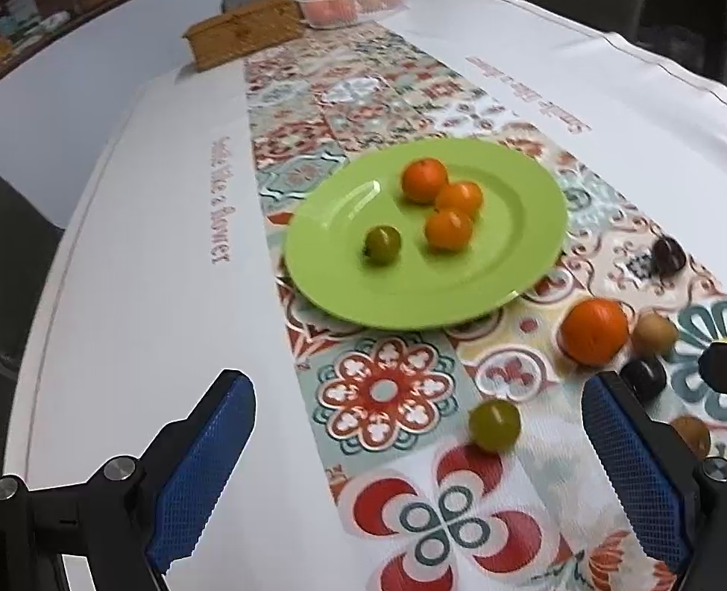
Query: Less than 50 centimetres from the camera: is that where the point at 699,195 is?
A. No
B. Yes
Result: B
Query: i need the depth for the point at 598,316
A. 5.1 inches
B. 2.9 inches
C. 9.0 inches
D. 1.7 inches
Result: C
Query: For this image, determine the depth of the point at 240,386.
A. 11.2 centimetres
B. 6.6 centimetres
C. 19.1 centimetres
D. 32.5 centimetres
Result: A
